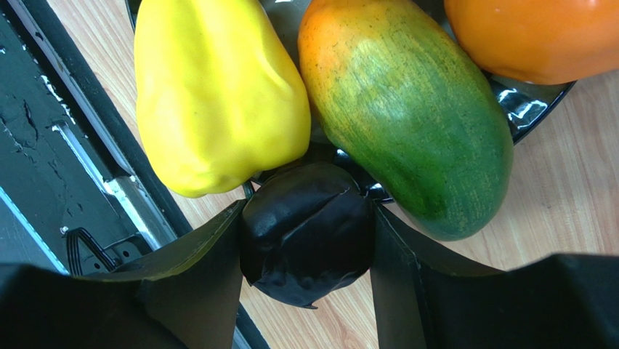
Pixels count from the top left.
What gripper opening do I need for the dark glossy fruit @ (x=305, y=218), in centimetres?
Approximately 5.6 centimetres.

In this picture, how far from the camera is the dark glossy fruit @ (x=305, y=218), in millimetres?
Its depth is about 117 millimetres.

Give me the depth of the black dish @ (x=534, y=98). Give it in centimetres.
The depth is 13.0 centimetres.

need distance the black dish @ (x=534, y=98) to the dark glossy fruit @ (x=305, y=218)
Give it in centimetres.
10.8 centimetres

